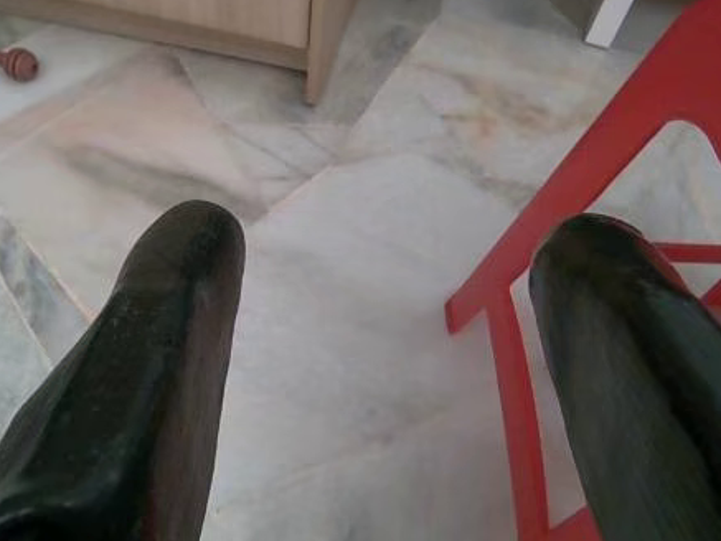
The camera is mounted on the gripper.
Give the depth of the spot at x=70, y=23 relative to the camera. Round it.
Roughly 88 cm
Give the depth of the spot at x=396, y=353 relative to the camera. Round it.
Roughly 70 cm
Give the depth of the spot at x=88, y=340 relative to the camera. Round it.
Roughly 7 cm
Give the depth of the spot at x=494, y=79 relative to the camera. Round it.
Roughly 94 cm
